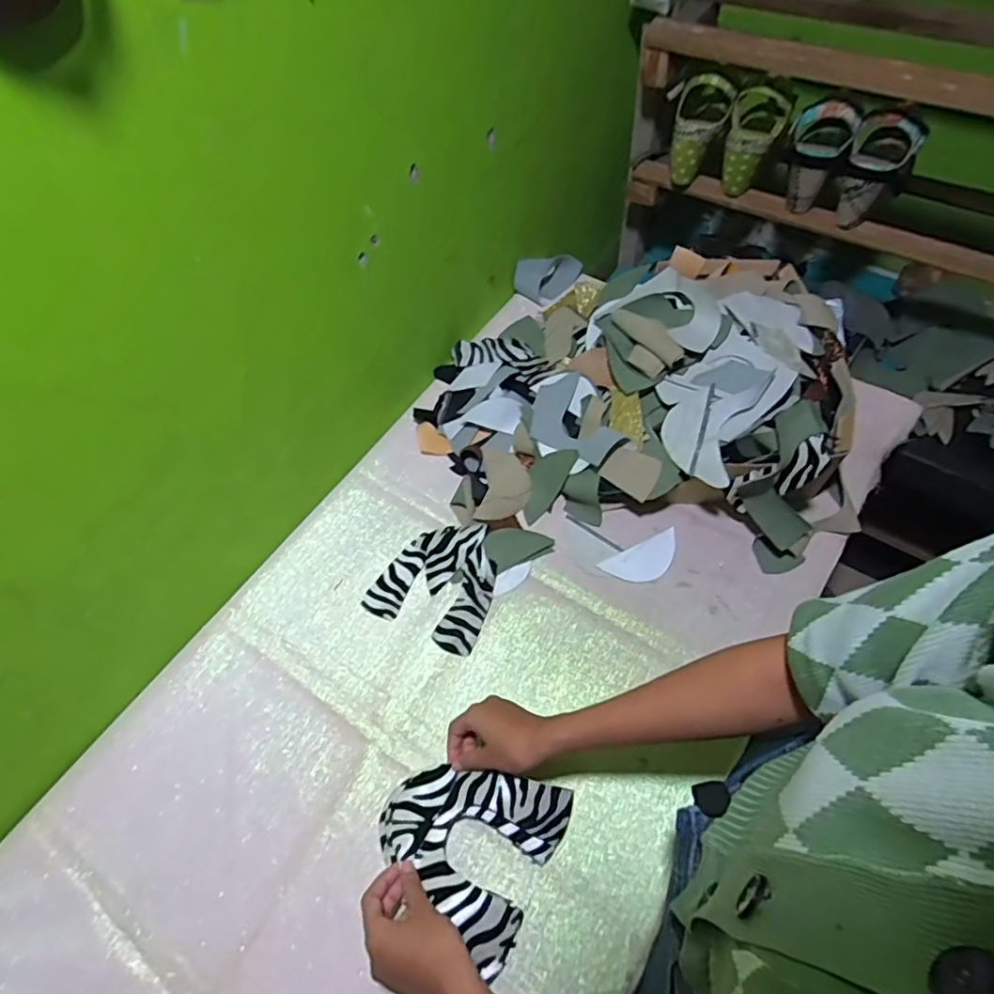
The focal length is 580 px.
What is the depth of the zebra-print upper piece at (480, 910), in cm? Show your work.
Opposite edges: (569, 788), (484, 981)
Actual size ~ 20.6 cm
Size in pixels = sqrt((569 - 484)**2 + (981 - 788)**2) = 211 px
Distance from the camera = focal length * actual size / size in pixels = 580 * 20.6 / 211 = 56.6 cm
